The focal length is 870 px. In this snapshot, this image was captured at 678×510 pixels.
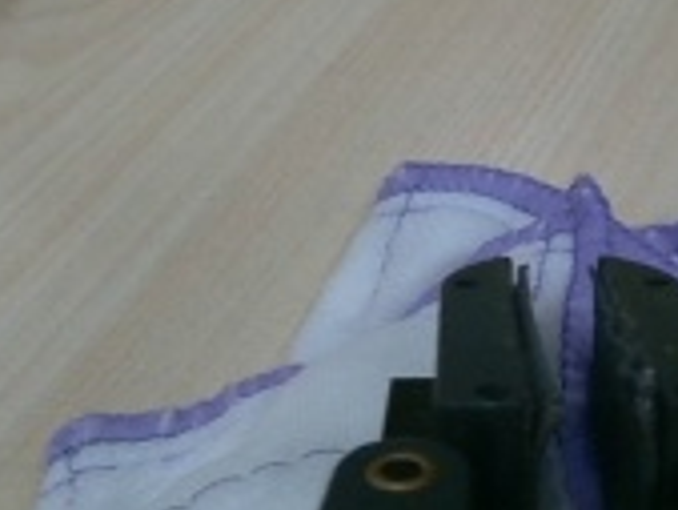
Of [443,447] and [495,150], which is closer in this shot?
[443,447]

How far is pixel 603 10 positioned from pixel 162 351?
11.6cm

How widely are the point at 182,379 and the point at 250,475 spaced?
0.166 ft

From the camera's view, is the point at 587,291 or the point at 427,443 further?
the point at 587,291

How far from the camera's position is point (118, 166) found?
18.2cm

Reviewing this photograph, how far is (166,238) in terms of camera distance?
17.2 cm

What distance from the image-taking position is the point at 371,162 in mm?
174

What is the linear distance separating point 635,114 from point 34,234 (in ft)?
0.39

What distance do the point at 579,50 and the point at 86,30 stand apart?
0.11m

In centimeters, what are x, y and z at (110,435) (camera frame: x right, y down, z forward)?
(-3.4, 2.8, 14.1)

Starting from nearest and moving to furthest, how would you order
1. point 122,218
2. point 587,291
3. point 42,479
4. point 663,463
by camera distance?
point 663,463 < point 587,291 < point 42,479 < point 122,218

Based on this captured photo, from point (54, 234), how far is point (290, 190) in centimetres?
4.5

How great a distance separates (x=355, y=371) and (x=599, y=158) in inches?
3.00

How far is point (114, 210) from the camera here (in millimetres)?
177

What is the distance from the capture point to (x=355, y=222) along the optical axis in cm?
16.7

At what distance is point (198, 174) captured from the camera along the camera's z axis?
0.18m

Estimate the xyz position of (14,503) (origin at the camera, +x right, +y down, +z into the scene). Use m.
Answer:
(-0.052, 0.040, 0.151)

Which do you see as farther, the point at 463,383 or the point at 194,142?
the point at 194,142

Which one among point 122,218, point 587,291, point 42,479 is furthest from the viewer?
point 122,218

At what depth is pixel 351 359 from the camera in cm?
12.3

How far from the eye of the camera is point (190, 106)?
0.19 meters

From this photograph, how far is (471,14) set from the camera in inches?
7.45

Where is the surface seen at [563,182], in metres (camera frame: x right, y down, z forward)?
(0.044, -0.014, 0.164)
